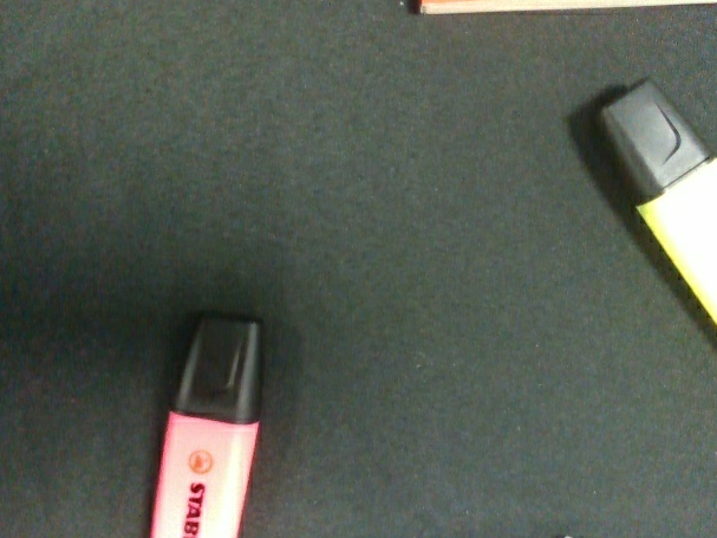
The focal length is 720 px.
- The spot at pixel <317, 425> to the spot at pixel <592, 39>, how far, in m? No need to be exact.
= 0.15
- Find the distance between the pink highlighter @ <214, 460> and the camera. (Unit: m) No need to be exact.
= 0.21
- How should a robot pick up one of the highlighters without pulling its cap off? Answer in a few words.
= Grip it gently by the body
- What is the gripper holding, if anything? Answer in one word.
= Nothing
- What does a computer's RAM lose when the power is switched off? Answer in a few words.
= The data stored in it
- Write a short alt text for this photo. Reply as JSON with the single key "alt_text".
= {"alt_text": "Pink and yellow highlighters with black caps on a dark surface, partly out of frame"}
